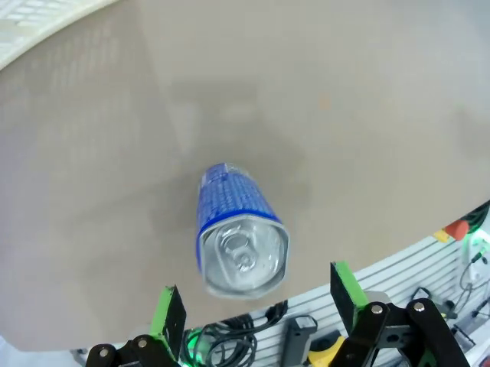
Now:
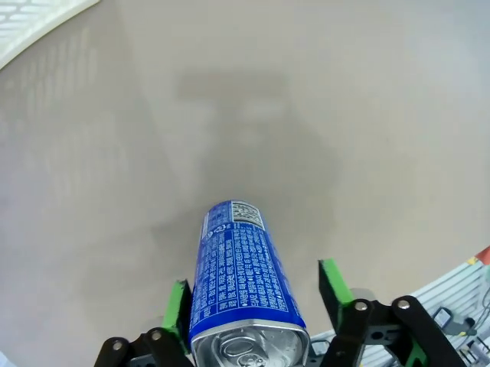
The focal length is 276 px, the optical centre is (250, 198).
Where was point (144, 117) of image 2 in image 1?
[155, 94]
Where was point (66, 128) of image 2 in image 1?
[87, 102]
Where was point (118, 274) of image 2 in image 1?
[123, 233]
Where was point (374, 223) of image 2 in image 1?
[345, 188]
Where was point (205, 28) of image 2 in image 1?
[207, 26]
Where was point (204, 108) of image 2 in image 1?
[204, 88]
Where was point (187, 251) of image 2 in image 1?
[186, 209]
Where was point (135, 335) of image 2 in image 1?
[135, 294]
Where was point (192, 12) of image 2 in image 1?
[197, 13]
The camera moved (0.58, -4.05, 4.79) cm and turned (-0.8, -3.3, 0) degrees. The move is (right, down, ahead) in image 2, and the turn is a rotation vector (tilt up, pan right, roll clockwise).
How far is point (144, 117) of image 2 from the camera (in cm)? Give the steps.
Match in image 1: (155, 94)
Lens distortion: too large to triangulate
Depth ≈ 20.1 cm
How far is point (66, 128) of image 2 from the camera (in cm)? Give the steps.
Match in image 1: (87, 102)
Lens distortion: too large to triangulate
Depth ≈ 19.6 cm
